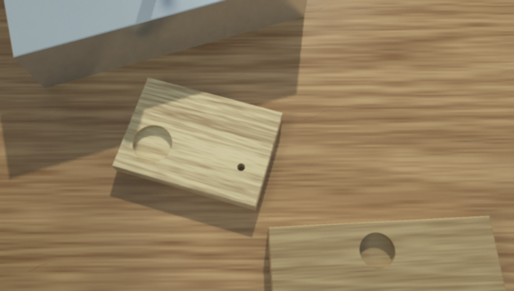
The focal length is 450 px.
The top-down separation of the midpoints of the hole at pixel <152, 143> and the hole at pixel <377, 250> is 130 mm.
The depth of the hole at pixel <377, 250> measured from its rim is 5 mm.
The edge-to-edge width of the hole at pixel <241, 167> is 4 mm.
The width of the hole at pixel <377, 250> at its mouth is 18 mm.
